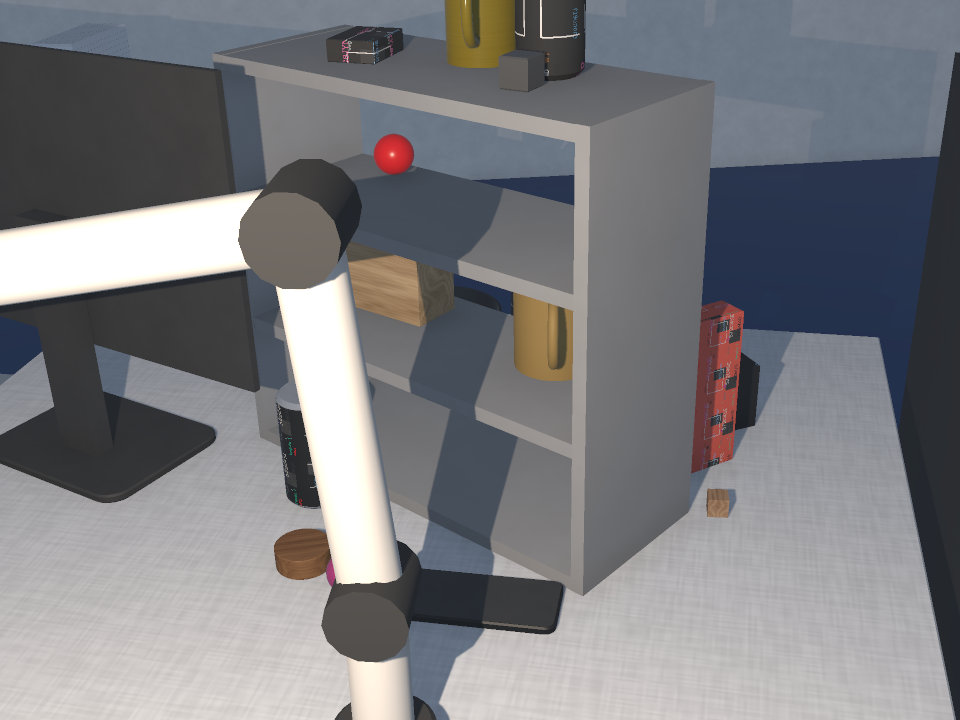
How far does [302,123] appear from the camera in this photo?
4.101 feet

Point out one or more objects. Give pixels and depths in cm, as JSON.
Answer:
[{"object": "ball", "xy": [393, 154], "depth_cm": 122.5}, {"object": "monitor", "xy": [99, 164], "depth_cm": 114.5}]

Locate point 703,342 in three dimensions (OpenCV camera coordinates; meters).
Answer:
(0.225, -0.018, 1.189)

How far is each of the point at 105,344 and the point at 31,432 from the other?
0.18m

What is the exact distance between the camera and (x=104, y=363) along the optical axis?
1.53 m

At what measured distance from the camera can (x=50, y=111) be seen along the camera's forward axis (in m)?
1.15

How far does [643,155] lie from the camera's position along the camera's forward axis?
0.95 meters

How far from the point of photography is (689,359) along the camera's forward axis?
1101 millimetres

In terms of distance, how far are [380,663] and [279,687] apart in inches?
7.17

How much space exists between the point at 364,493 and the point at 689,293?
0.42 metres

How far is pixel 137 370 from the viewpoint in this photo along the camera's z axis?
1511 mm

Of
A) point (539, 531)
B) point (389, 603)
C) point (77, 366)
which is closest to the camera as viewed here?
point (389, 603)

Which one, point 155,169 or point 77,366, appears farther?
point 77,366

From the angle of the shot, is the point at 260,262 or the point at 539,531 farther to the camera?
the point at 539,531

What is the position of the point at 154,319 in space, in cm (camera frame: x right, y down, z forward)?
(-32.9, -4.1, 119.3)

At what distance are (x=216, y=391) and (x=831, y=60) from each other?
11.799 feet

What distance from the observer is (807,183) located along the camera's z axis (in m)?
4.38

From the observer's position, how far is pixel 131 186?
1133 millimetres
